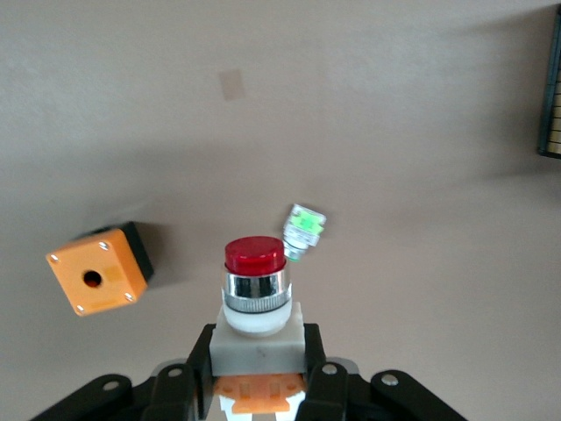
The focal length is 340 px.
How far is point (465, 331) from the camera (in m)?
0.472
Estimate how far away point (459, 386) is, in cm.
50.3
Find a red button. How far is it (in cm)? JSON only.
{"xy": [252, 256], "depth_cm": 12.5}
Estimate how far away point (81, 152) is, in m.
0.384
